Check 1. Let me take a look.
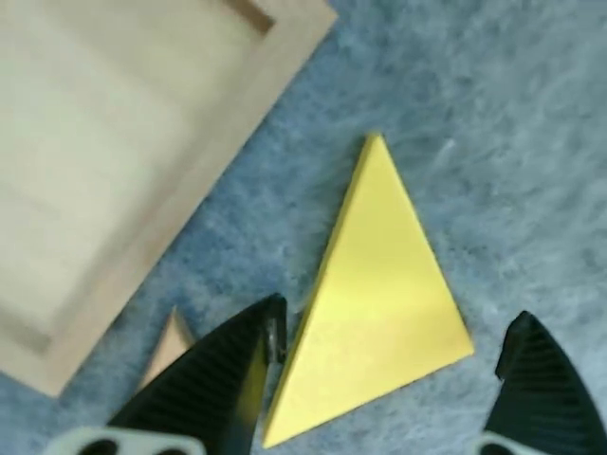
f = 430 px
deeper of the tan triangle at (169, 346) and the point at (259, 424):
The point at (259, 424)
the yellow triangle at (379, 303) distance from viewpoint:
12.1 centimeters
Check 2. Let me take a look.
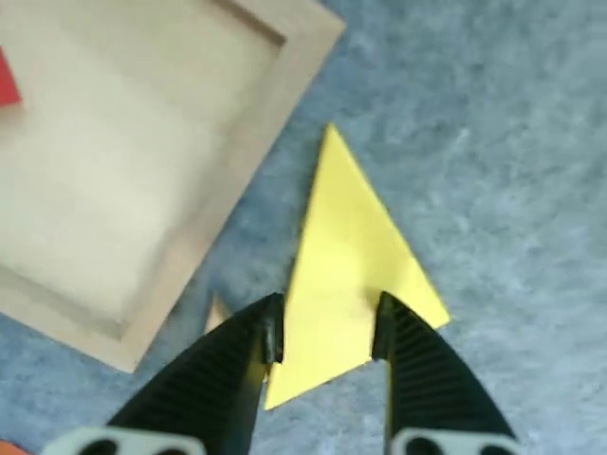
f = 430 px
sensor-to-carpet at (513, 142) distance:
11.5 centimeters
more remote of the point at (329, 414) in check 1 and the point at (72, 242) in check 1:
The point at (329, 414) in check 1
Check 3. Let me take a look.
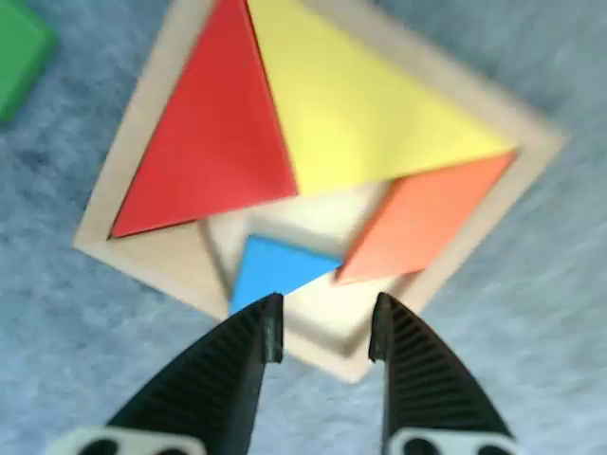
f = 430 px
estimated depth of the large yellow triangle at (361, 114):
13.0 centimeters
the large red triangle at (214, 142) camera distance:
13.6 centimeters
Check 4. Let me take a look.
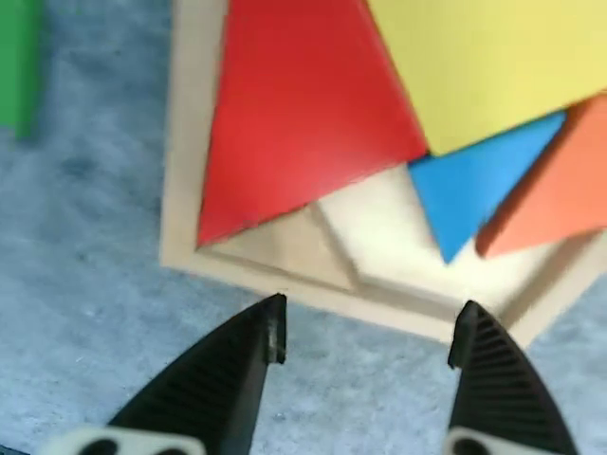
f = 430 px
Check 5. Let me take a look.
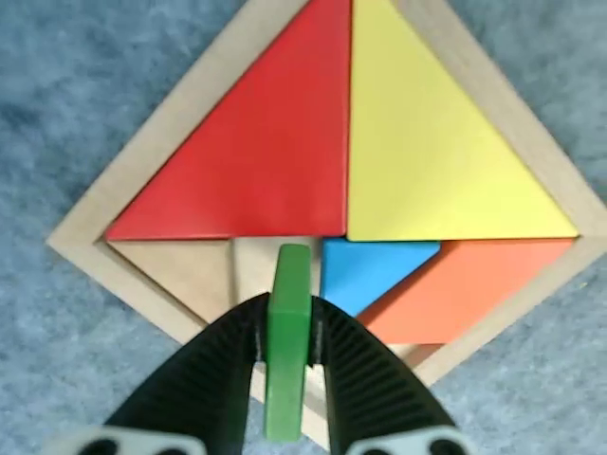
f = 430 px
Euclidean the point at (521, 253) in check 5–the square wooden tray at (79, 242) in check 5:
12.9 centimeters
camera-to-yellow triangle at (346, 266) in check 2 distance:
12.6 centimeters
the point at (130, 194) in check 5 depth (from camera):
11.8 centimeters
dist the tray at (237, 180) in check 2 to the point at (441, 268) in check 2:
6.6 centimeters
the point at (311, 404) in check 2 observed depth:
15.4 centimeters
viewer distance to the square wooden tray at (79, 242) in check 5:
12.4 centimeters
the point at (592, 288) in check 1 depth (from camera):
12.8 centimeters
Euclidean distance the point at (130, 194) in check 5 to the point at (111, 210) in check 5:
0.7 centimeters
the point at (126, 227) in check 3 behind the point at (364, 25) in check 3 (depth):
2.8 centimeters
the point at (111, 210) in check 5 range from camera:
12.0 centimeters
